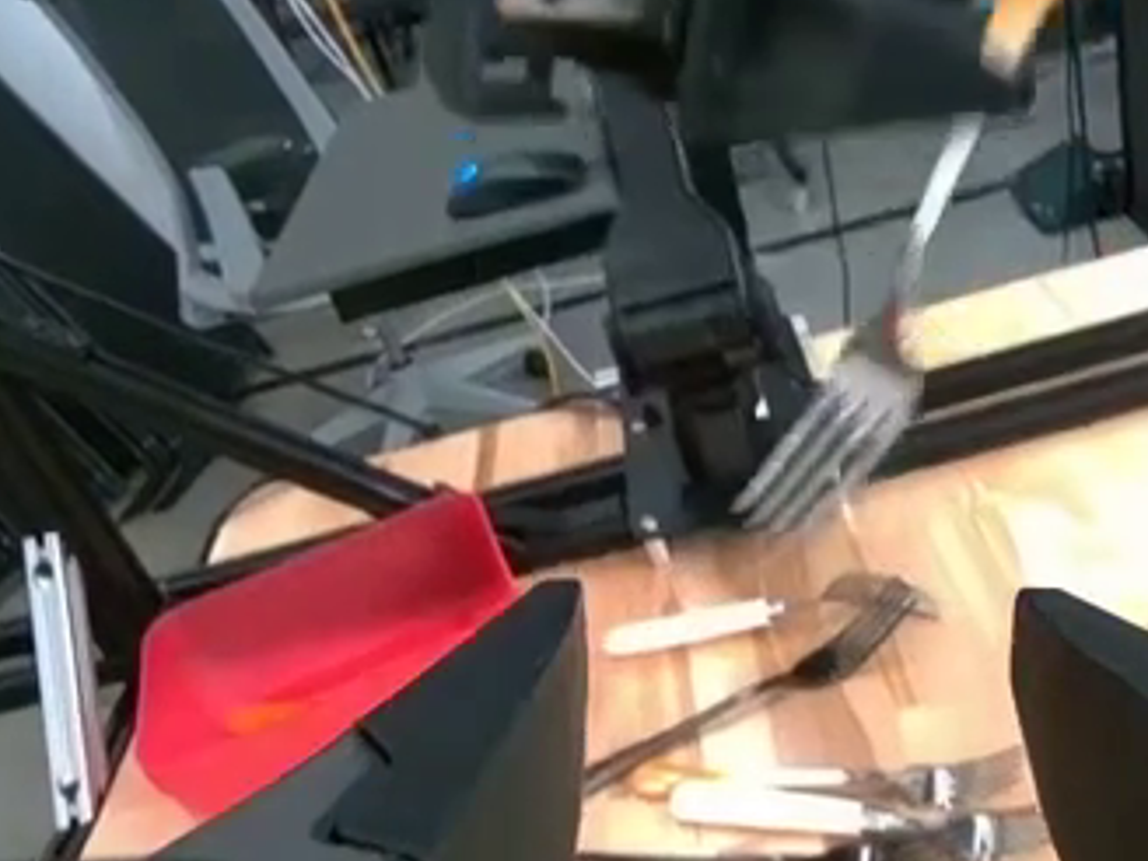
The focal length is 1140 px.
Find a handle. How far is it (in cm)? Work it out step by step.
Position in the image: (712, 803)
Edges: (670, 799), (875, 820)
Size in pixels = sqrt((875 - 670)**2 + (820 - 799)**2) = 206 px
True size ~ 9.0 cm
Distance = focal length * true size / size in pixels = 1140 * 9.0 / 206 = 49.8 cm
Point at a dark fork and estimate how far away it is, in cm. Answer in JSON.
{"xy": [834, 659], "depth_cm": 54.0}
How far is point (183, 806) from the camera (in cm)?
52.0
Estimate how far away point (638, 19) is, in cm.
27.2
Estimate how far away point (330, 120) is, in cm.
197.8
